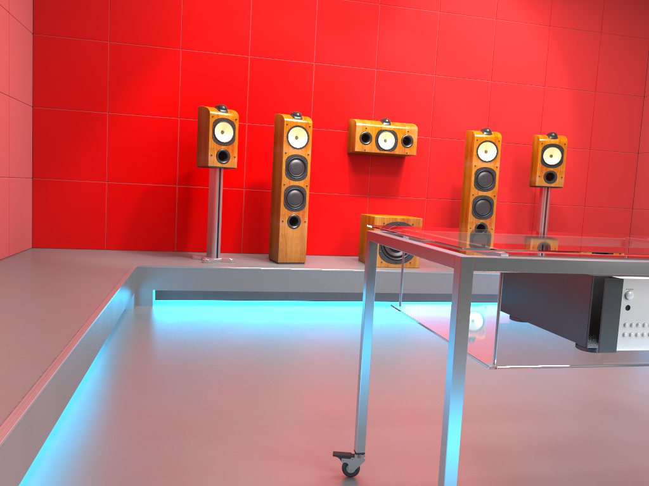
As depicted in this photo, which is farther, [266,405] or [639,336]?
[266,405]

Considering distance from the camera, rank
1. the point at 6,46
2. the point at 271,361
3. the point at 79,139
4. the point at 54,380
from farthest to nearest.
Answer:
the point at 79,139, the point at 6,46, the point at 271,361, the point at 54,380

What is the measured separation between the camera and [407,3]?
4457mm

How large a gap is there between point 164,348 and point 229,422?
0.89 m

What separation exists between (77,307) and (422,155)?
3.11 metres

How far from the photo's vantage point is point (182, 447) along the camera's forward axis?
5.43 feet

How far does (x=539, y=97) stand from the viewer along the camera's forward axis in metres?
4.79

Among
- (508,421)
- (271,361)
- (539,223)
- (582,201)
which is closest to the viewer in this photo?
(508,421)

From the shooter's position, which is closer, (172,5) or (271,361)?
(271,361)

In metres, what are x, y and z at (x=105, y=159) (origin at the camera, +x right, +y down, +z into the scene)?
(-1.59, -0.61, 4.09)

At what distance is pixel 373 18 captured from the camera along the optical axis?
14.5 feet

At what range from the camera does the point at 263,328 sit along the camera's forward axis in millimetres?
3098

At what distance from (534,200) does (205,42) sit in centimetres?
301

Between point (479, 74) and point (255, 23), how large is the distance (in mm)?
1871

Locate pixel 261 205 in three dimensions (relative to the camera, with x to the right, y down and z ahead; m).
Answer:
(-0.49, -0.29, 4.37)

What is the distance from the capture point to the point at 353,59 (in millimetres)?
4410

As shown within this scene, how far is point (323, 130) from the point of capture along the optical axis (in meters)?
4.42

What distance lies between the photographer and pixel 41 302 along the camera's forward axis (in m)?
2.33

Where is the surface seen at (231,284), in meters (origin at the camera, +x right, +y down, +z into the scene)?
(-0.60, 0.27, 3.59)

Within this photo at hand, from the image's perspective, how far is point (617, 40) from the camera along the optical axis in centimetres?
489

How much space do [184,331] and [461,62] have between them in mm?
3166

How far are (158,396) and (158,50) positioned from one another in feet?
9.54

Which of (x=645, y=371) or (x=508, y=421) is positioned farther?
(x=645, y=371)
